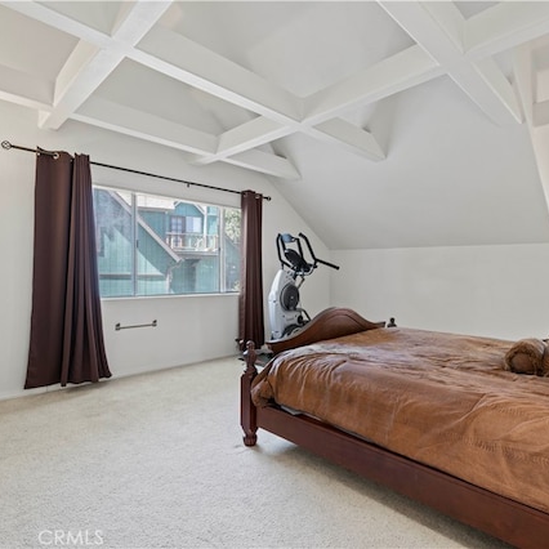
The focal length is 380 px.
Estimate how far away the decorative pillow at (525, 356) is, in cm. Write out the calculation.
Endpoints: (505, 356), (544, 356)
Real span ≈ 19.8 cm
Span in pixels = 544 - 505 = 39 px
Distance from the camera = focal length · real span / span in pixels = 380 · 19.8 / 39 = 192.9 cm
